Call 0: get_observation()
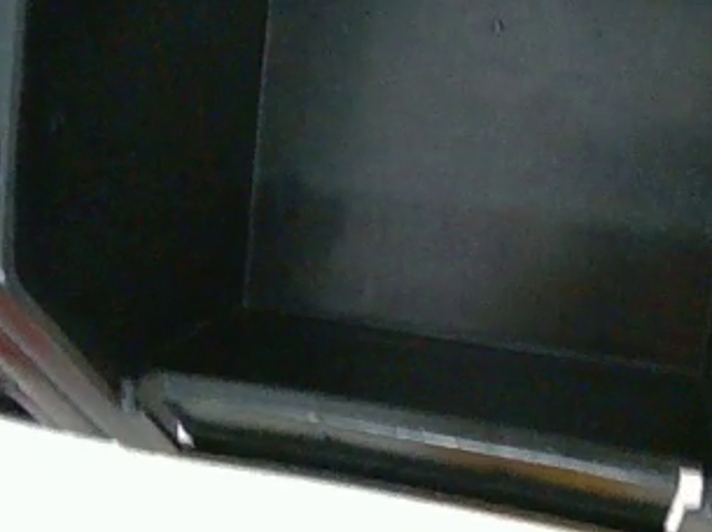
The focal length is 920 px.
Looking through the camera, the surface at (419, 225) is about 18.9 cm away.
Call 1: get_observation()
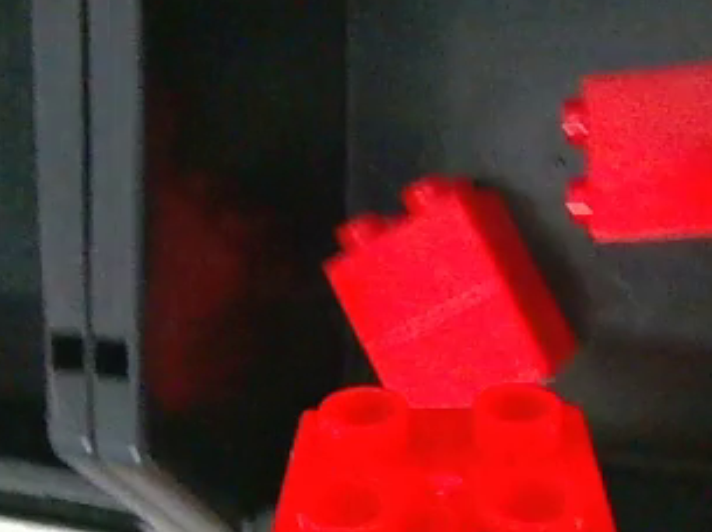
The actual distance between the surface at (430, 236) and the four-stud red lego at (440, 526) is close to 10.0 cm.
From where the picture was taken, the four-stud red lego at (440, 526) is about 7.8 cm away.
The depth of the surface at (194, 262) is 15.9 cm.
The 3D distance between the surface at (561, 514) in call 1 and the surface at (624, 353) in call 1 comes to 12.1 cm.
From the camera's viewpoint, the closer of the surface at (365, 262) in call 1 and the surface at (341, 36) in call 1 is the surface at (365, 262) in call 1.
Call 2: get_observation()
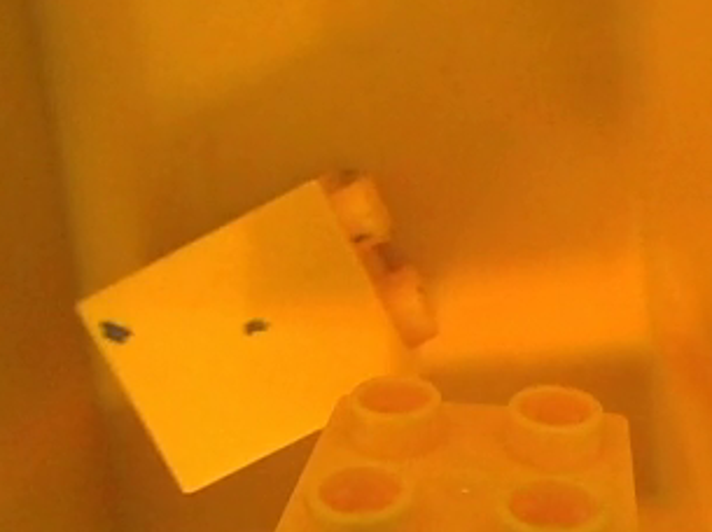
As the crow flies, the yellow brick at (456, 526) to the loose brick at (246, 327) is 5.6 cm.
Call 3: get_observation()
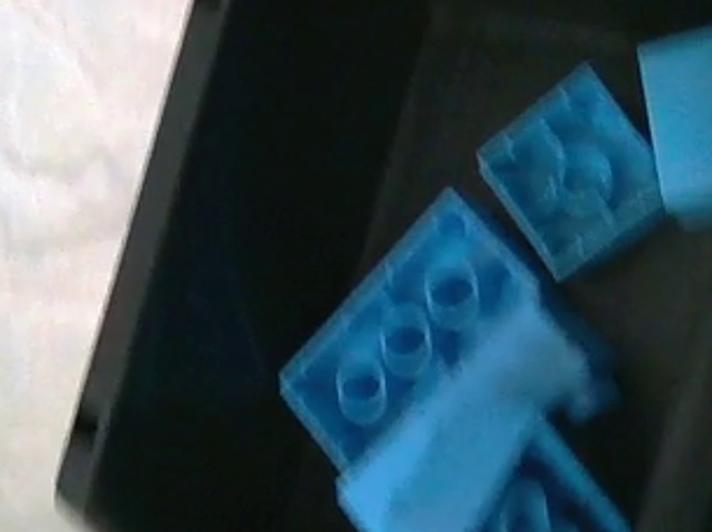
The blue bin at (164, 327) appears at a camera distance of 18.7 cm.
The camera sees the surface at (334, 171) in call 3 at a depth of 22.3 cm.
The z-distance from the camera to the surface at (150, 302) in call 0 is 16.7 cm.
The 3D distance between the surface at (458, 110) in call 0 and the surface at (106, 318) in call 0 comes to 7.9 cm.
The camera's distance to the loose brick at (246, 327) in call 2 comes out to 12.8 cm.
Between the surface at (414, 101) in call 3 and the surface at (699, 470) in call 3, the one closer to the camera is the surface at (699, 470) in call 3.
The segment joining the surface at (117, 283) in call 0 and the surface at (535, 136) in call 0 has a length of 8.4 cm.
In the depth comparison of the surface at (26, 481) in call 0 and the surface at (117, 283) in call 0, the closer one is the surface at (117, 283) in call 0.
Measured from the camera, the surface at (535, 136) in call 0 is 18.0 cm away.
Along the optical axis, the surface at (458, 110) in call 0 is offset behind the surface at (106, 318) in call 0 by 3.0 cm.
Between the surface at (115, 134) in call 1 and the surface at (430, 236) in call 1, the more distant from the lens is the surface at (430, 236) in call 1.
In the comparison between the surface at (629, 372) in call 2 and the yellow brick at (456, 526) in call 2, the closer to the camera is the yellow brick at (456, 526) in call 2.
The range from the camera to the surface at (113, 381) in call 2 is 16.6 cm.
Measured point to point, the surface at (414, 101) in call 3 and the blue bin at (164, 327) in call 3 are 9.3 cm apart.
